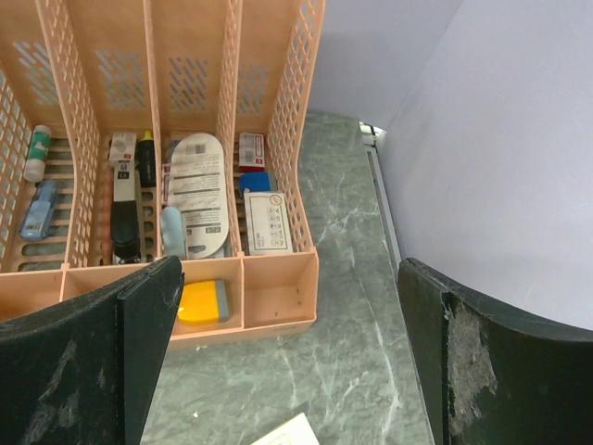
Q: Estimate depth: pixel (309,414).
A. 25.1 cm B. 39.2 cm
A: B
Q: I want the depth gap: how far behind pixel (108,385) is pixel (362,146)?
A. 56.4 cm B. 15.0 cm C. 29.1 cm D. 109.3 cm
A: A
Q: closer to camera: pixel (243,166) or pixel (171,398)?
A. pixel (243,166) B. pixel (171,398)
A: B
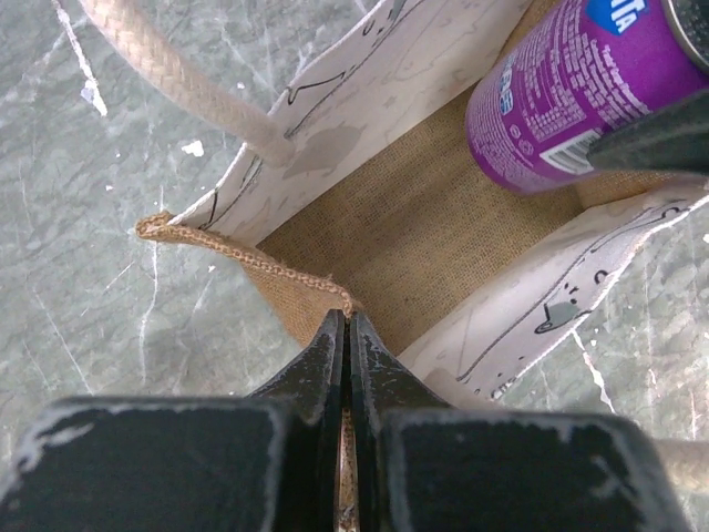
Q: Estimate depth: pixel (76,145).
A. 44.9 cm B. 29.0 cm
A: B
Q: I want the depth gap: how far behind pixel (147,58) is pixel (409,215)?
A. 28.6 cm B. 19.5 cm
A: B
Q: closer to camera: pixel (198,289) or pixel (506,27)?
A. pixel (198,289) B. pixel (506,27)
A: B
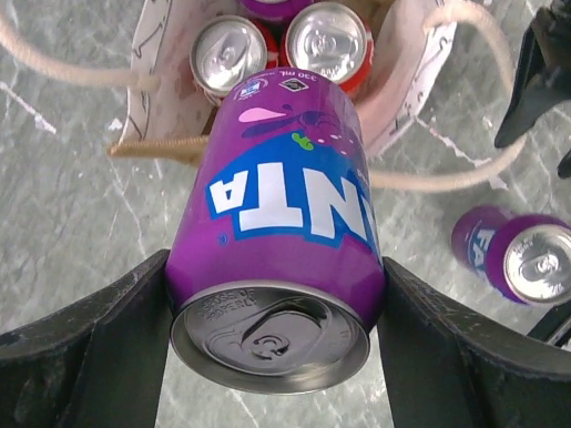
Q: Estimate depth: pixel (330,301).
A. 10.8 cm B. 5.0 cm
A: A
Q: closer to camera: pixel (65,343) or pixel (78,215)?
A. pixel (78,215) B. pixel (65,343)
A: B
